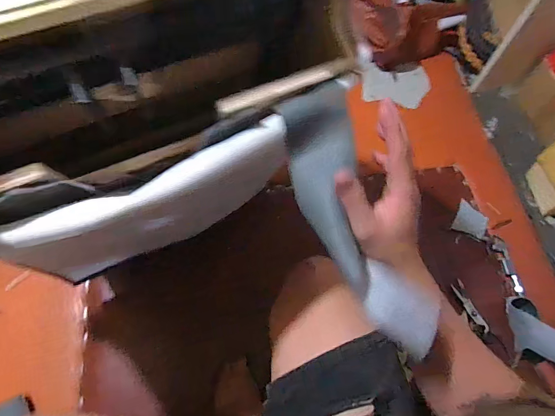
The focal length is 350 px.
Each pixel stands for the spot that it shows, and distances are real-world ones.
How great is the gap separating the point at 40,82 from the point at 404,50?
1036mm

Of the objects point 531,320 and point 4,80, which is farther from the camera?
point 531,320

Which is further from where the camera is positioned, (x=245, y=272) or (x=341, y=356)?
(x=245, y=272)

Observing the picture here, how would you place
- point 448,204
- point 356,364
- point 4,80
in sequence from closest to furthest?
point 4,80 → point 356,364 → point 448,204

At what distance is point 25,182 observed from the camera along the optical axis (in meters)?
0.300

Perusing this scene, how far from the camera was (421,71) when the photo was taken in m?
1.072

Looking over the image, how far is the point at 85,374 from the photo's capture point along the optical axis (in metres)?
0.721

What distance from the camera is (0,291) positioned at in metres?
0.783

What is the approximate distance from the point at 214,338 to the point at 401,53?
985mm

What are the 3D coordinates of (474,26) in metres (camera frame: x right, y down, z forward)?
(0.602, -0.556, 1.056)

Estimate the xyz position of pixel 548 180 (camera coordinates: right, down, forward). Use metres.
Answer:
(0.669, -0.068, 0.853)

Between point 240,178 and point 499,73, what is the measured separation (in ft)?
2.656

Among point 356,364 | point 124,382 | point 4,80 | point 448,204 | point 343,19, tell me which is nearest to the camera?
point 4,80

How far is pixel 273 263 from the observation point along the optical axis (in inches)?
29.56

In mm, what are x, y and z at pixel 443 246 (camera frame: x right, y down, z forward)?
(418, 97, 869)

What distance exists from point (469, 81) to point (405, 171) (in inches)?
36.75

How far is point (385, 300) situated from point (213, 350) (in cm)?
52.6

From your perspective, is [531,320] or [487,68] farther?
[487,68]

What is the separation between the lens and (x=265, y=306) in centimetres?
74.2

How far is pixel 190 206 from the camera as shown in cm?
76.3

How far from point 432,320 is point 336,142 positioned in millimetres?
196

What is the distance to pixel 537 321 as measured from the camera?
741 mm

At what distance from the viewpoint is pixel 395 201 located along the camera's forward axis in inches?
13.23
